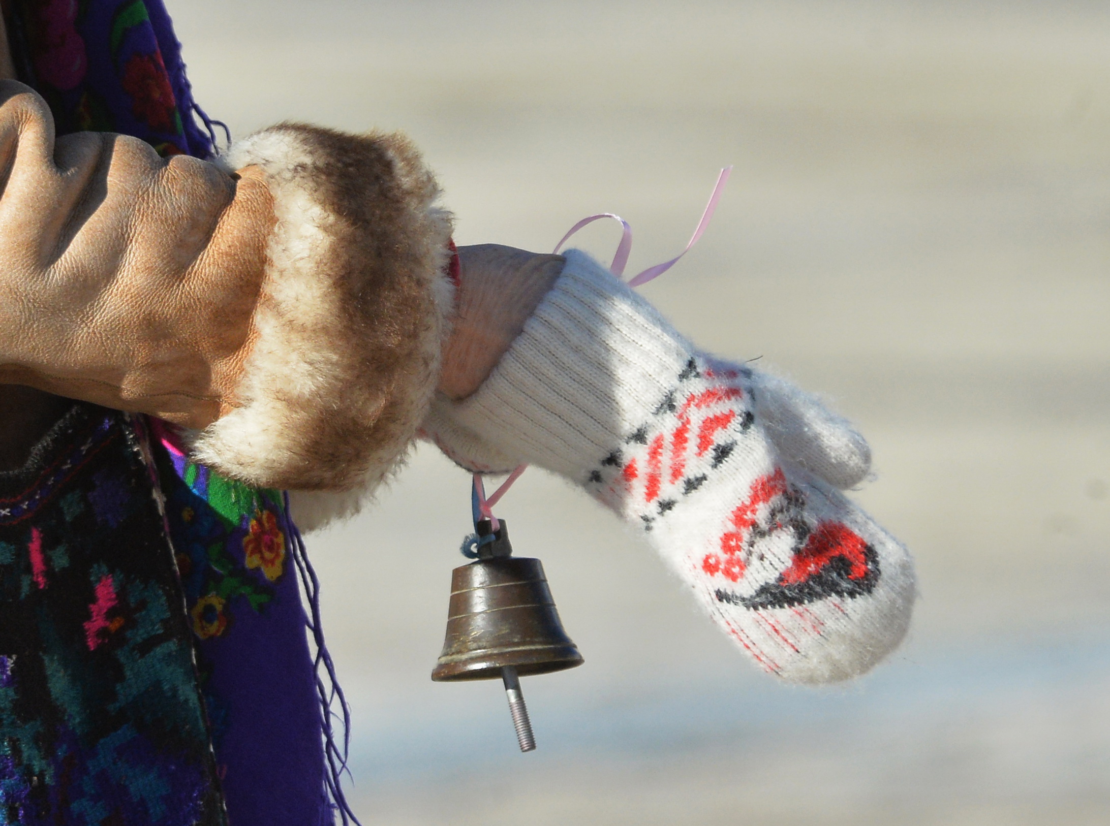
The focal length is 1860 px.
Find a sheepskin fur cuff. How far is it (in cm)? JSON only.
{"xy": [338, 314], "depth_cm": 73.6}
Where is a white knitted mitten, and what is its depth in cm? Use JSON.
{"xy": [697, 474], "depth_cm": 81.9}
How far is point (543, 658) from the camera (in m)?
0.881
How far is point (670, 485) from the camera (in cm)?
82.5
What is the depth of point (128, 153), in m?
0.736
